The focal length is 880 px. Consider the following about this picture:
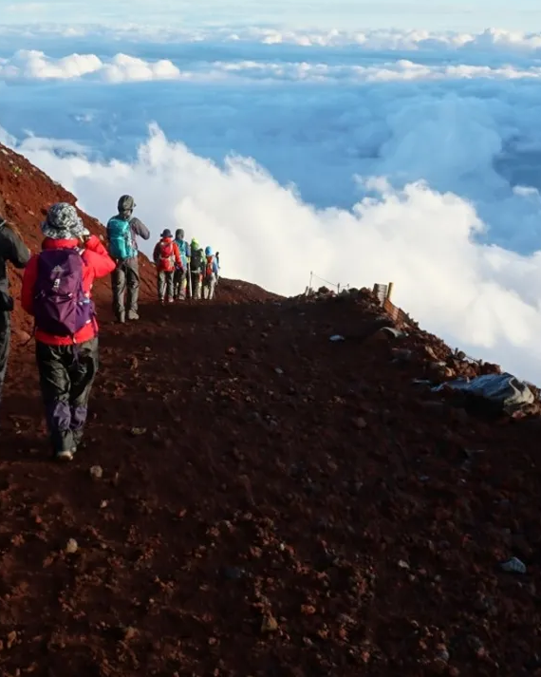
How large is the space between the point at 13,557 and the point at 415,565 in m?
2.84

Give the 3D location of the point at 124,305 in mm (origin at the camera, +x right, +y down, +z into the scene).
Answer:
(-2344, -532, 14095)

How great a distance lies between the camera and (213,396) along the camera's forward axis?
974 centimetres

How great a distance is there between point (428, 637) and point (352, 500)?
2.02m

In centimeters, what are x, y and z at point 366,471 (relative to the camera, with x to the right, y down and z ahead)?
(88, 122, 815)

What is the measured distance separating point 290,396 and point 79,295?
11.7ft

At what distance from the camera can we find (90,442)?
26.1 ft

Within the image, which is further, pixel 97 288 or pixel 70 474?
pixel 97 288

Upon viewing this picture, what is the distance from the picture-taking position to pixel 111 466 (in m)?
7.47

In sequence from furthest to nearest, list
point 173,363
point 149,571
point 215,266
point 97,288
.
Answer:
point 215,266, point 97,288, point 173,363, point 149,571

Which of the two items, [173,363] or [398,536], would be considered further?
[173,363]

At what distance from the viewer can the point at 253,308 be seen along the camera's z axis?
15491 mm

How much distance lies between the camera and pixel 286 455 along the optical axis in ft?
27.2

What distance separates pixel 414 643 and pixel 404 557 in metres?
1.14

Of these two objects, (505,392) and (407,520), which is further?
(505,392)

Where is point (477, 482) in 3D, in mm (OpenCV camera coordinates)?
(1847, 1290, 8012)

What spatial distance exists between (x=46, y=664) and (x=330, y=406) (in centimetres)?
543

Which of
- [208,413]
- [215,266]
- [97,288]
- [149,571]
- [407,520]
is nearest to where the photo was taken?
[149,571]

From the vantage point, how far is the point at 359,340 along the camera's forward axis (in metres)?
12.3

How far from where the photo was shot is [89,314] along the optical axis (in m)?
7.30

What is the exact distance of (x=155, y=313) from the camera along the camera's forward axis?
1516cm

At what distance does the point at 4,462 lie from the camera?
7.36 m

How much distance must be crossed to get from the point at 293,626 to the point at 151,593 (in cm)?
93
